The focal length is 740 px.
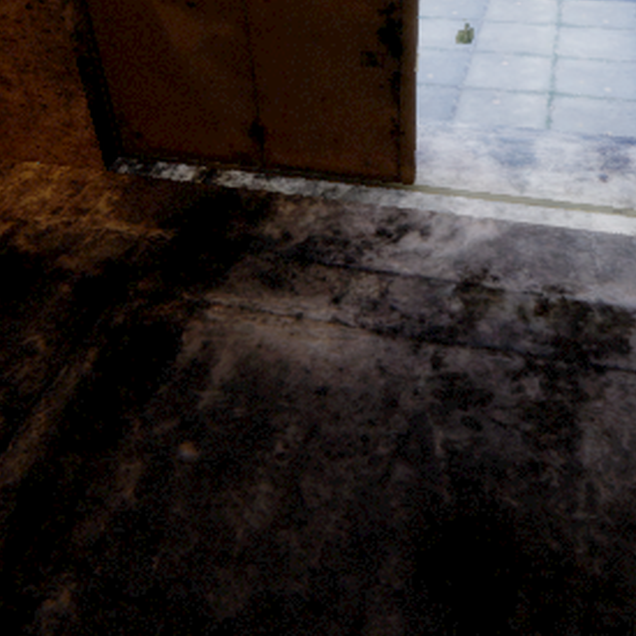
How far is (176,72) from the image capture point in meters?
5.99

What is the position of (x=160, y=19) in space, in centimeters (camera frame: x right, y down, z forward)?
(-126, -240, 568)

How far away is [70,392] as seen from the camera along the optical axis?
476cm

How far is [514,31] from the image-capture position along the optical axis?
9216 millimetres

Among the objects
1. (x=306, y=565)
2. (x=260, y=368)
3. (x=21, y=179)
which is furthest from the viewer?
(x=21, y=179)

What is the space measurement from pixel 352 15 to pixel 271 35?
2.26 ft

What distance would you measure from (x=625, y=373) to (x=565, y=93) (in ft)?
14.7

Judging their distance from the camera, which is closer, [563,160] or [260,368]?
[260,368]

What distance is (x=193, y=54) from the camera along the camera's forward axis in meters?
5.82

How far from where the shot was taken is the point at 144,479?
4264mm

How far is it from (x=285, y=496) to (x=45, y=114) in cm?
414

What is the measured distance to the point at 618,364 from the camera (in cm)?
461

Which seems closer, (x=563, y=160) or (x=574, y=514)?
(x=574, y=514)

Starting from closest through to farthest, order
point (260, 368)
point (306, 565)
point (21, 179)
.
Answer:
point (306, 565), point (260, 368), point (21, 179)

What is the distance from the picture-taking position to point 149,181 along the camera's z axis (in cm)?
642

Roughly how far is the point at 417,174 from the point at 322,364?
7.74 ft

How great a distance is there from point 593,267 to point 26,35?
4780 mm

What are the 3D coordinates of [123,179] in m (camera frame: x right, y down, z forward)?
(-1.72, -1.25, 6.48)

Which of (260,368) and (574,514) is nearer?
(574,514)

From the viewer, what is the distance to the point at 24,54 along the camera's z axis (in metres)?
5.94

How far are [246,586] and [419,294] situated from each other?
2254mm

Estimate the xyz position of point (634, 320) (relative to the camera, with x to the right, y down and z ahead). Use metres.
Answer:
(2.08, -0.01, 4.86)

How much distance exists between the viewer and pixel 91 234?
19.4 ft
